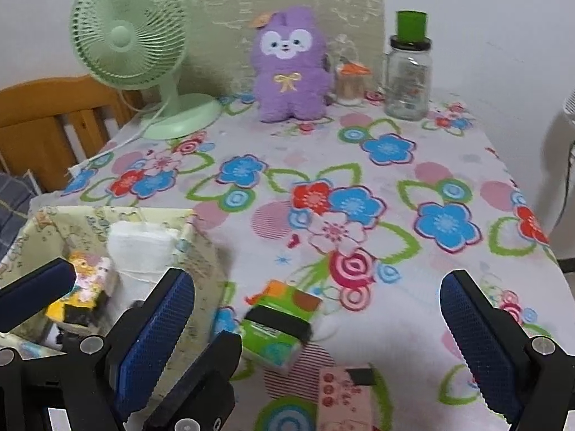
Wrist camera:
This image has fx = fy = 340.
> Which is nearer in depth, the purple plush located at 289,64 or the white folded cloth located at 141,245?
the white folded cloth
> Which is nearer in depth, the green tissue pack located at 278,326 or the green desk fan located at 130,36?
the green tissue pack
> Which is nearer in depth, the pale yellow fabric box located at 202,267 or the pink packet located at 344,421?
the pink packet
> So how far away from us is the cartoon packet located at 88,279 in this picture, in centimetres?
25.1 cm
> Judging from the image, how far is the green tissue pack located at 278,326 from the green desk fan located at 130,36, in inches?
17.9 in
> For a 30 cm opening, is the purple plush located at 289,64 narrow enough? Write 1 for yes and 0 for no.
1
